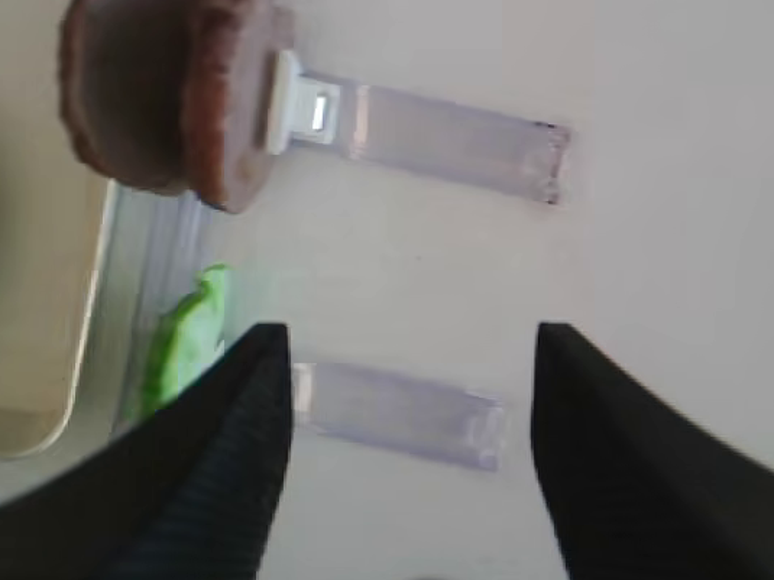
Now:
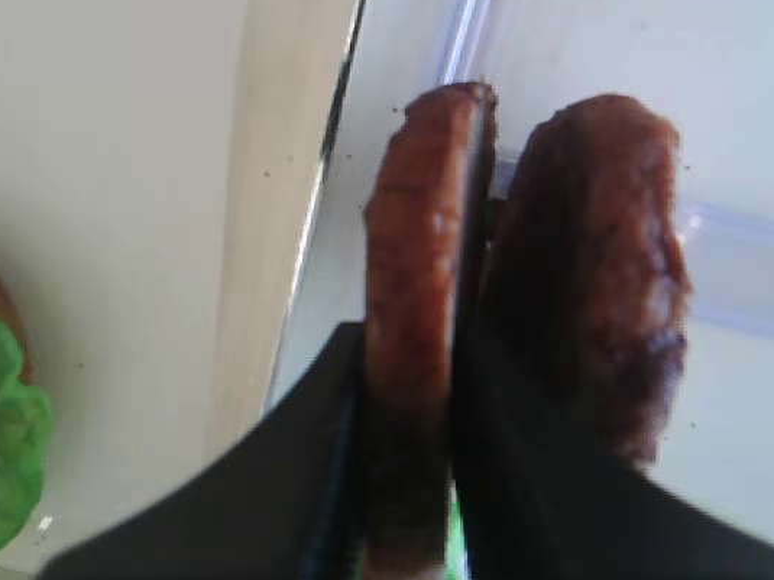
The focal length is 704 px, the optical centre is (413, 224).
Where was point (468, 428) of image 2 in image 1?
on the gripper
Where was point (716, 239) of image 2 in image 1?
[406, 111]
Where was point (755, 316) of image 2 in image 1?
[442, 167]
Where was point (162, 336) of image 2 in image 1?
[53, 186]
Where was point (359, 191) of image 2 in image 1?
hidden
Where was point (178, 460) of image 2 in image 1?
[59, 287]
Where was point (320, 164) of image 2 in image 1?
hidden
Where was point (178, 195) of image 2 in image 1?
hidden
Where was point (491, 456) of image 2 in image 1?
on the gripper
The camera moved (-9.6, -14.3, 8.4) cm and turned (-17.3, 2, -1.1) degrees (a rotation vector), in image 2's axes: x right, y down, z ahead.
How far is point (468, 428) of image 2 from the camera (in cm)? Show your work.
Match in image 1: it moves with the camera, so can't triangulate
Estimated depth ≈ 9.9 cm
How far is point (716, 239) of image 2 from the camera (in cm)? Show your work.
Match in image 1: (406, 111)
Lens distortion: small
With the camera's turn undone = (406, 111) rotated by (17.3, -2, 1.1) degrees = (384, -126)
Disparity in y = -126 - 239 = -365 px
Pixels from centre = -126 - 224 = -350 px
Depth = (focal length × move down - pixels from centre × move ahead) / disparity = (704 × (-14.3) - (-350) × 8.4) / (-365) = (-10067.2 - (-2940)) / (-365) = -7127.2 / (-365) = 19.5 cm
